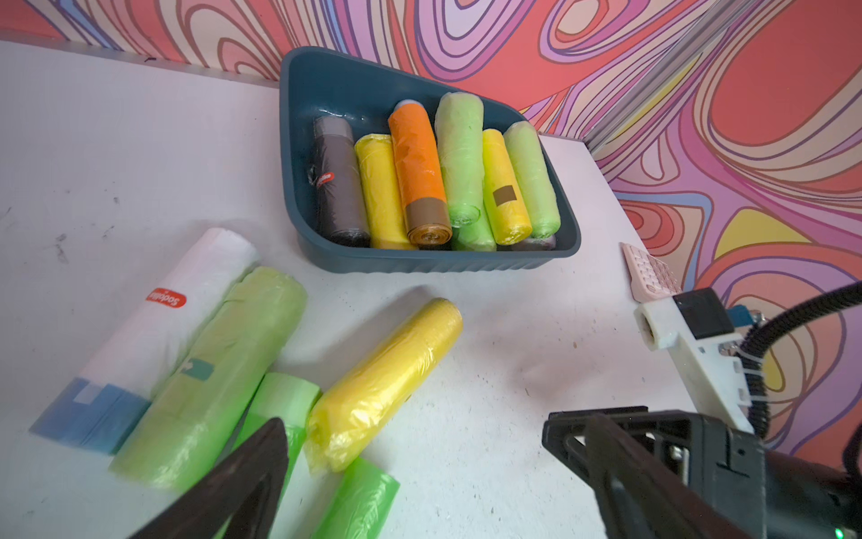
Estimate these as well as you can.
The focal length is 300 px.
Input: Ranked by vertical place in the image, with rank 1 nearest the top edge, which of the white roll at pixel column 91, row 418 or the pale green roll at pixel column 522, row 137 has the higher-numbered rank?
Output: The white roll.
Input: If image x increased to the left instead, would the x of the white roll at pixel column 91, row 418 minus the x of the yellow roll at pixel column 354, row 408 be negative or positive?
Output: Positive.
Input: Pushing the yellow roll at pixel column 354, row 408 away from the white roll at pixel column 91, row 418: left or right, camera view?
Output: Right.
